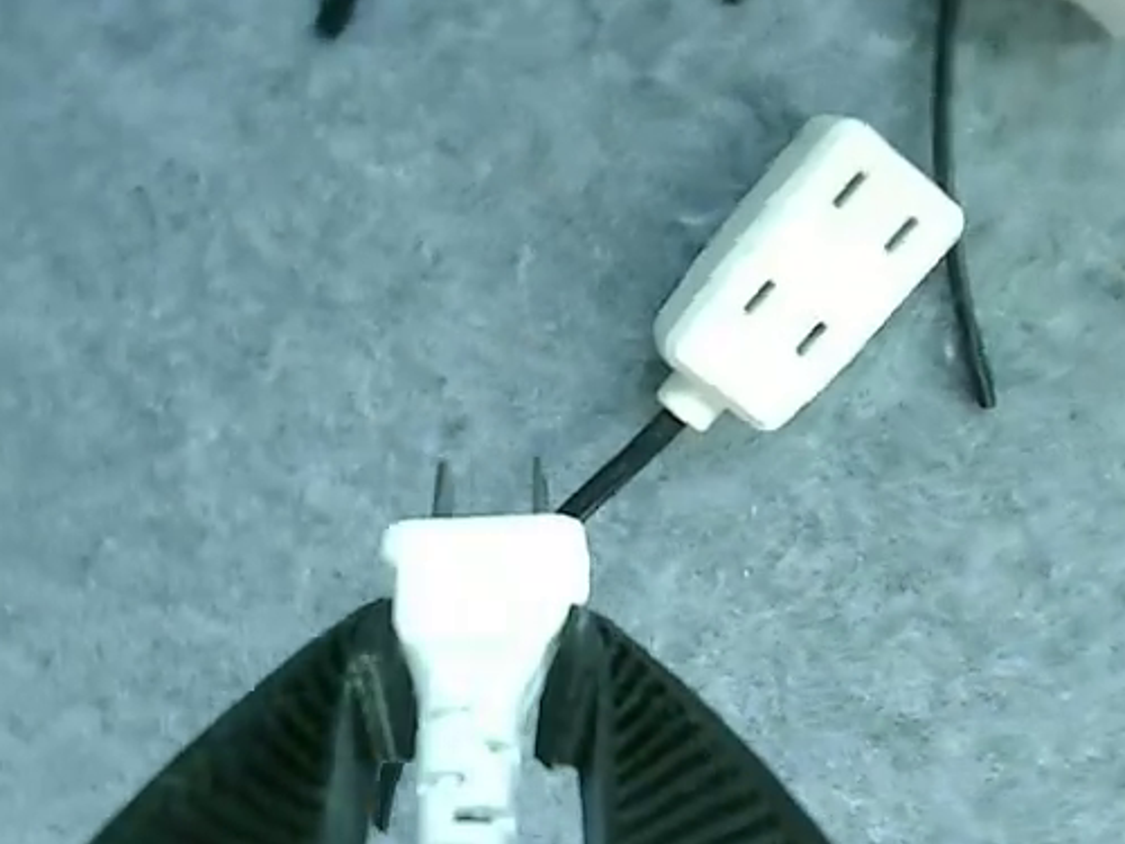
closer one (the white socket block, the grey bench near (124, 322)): the white socket block
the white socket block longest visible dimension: 55 mm
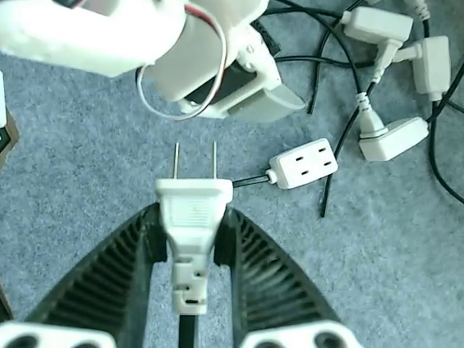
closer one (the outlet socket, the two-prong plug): the two-prong plug
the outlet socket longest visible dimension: 56 mm
